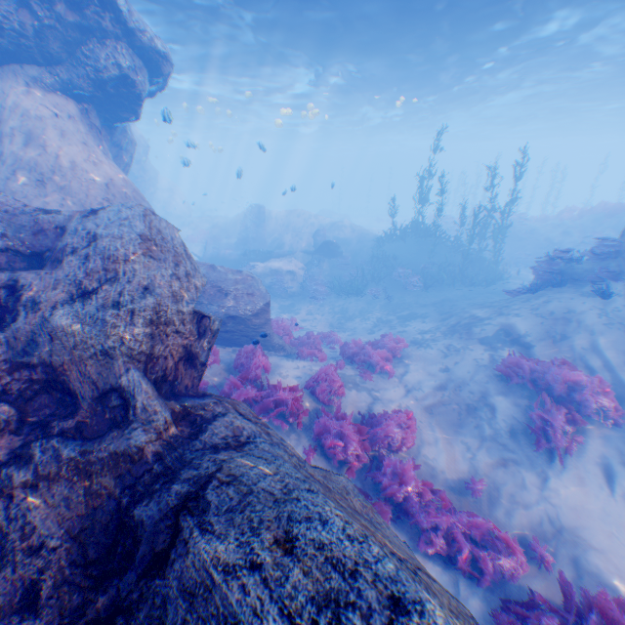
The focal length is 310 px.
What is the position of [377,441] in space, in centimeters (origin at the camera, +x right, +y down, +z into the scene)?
(152, 303, 733)

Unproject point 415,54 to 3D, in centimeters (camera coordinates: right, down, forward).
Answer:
(610, -1530, 1852)

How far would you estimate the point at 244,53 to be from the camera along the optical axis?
18.5 m

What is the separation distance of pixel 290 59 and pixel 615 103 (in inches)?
1276

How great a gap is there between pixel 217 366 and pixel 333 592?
7.21m

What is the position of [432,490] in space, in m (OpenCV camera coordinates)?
(2.55, 3.80, 6.66)

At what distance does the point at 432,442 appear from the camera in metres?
7.88

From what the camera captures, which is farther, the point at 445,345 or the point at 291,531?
the point at 445,345

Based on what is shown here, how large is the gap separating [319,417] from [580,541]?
5.41 m

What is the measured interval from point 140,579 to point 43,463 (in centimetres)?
173

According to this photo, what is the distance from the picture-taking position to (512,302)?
1245cm

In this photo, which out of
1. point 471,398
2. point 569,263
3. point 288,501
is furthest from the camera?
point 569,263

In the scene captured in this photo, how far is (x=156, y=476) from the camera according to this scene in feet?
10.6

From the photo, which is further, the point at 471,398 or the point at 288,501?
the point at 471,398

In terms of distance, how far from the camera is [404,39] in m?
16.6

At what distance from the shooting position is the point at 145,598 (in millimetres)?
2371

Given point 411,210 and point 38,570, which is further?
point 411,210

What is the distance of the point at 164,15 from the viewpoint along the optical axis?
14219 mm

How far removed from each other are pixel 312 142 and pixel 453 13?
51.4 metres

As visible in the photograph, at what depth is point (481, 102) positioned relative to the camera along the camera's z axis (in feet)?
97.3

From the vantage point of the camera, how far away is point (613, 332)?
9266 mm

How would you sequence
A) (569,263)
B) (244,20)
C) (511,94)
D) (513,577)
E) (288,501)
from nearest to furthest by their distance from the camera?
1. (288,501)
2. (513,577)
3. (569,263)
4. (244,20)
5. (511,94)

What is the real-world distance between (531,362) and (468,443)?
3388mm
